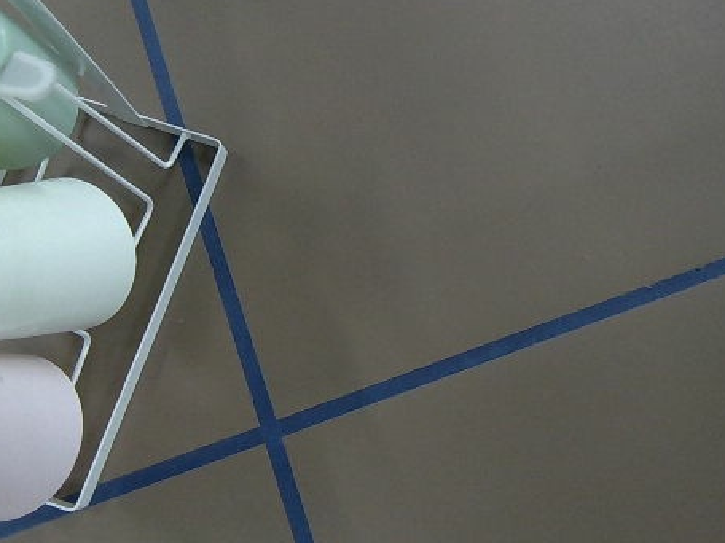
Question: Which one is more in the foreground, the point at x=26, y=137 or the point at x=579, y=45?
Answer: The point at x=26, y=137.

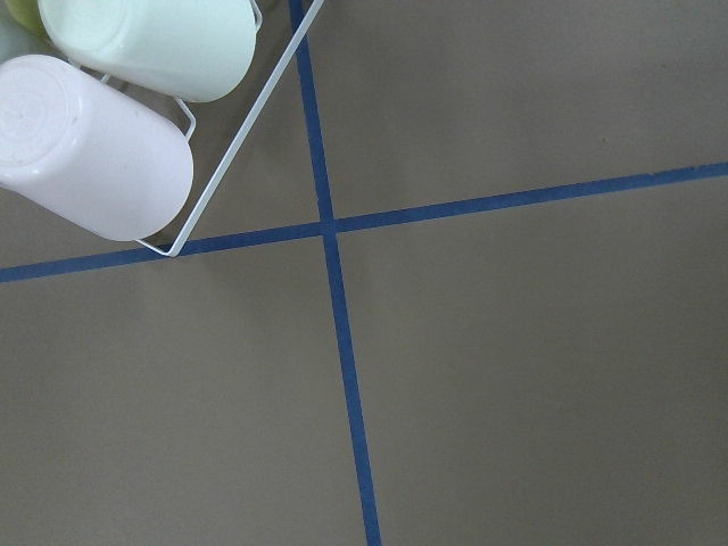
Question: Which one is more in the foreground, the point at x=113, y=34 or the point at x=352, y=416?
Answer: The point at x=113, y=34.

